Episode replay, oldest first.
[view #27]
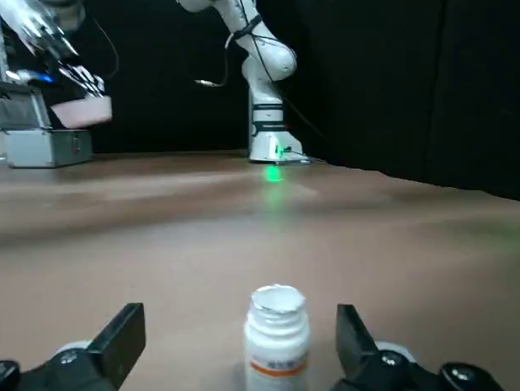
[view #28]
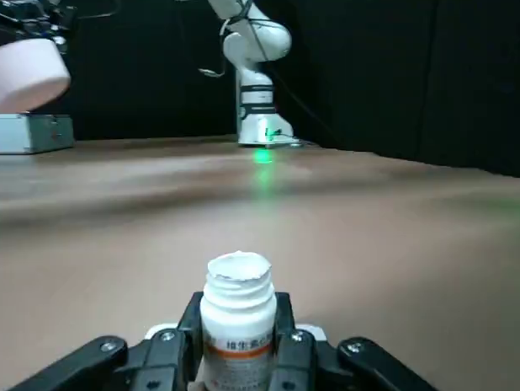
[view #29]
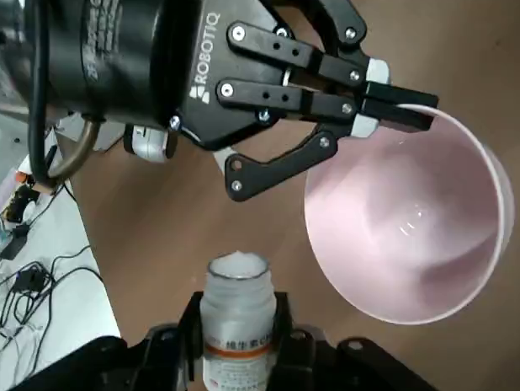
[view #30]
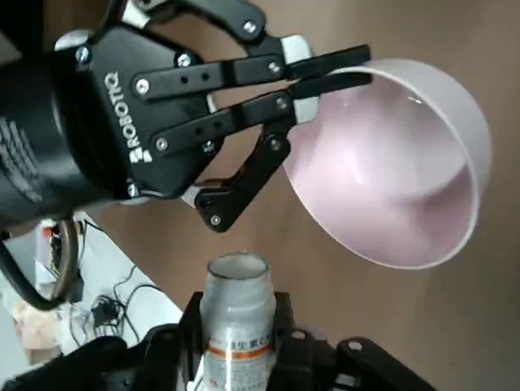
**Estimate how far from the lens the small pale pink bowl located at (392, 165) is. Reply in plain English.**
Looks like 20.5 centimetres.

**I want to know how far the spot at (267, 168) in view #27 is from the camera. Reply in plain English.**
Depth: 103.8 centimetres.

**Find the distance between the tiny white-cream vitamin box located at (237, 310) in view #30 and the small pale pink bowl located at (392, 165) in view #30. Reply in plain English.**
Around 13.9 centimetres, point to point.

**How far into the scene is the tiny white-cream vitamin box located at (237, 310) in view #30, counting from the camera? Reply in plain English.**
It's about 12.4 centimetres away.

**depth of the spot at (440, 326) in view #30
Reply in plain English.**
It's roughly 31.7 centimetres from the lens.

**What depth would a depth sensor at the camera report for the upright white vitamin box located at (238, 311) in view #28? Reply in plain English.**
12.4 centimetres from the camera.

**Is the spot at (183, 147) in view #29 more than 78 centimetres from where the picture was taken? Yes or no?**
no

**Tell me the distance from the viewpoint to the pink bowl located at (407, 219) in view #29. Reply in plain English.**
It's roughly 21.1 centimetres from the lens.

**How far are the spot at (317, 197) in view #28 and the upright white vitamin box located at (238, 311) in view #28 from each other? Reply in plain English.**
The distance is about 35.5 centimetres.

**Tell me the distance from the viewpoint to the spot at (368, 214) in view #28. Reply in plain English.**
I'd estimate 38.4 centimetres.

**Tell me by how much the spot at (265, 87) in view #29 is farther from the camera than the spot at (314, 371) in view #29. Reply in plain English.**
6.1 centimetres, approximately.

